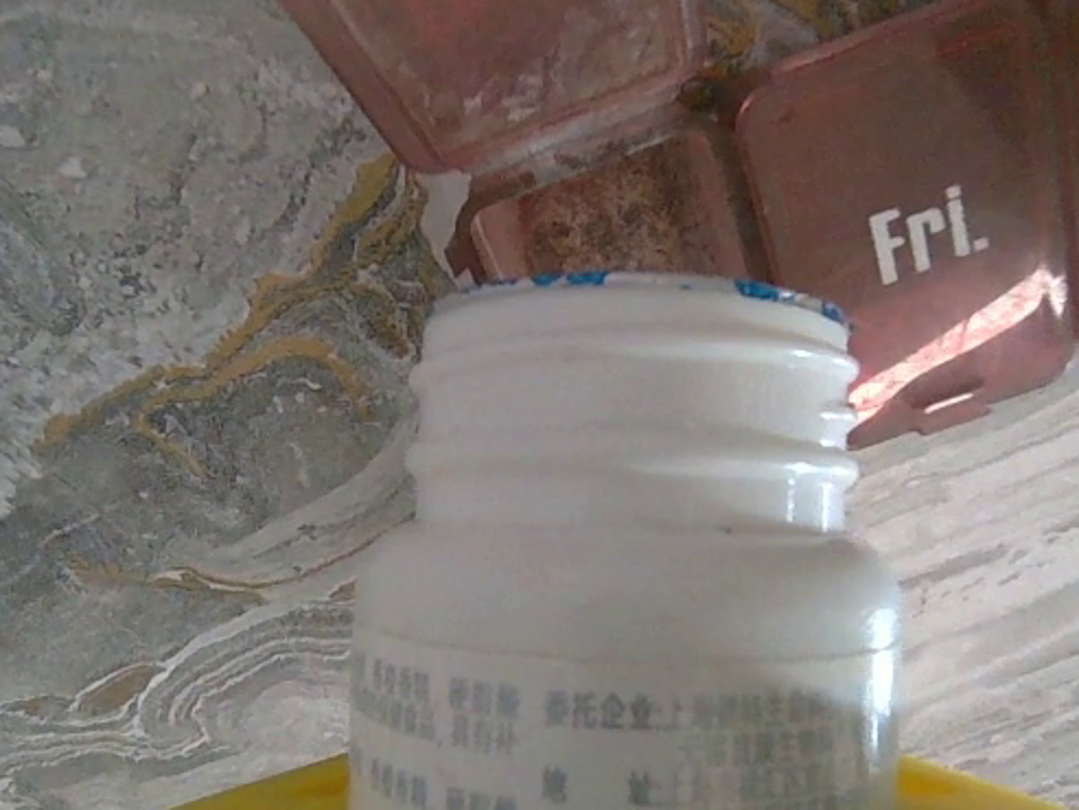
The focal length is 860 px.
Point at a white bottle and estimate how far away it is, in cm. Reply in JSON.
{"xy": [631, 644], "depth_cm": 5.7}
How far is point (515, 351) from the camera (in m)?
0.06
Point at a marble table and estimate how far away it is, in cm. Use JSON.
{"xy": [106, 379], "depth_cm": 10.8}
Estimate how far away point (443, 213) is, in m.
0.10
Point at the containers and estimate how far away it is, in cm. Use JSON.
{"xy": [913, 303], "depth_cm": 8.5}
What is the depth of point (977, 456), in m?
0.12
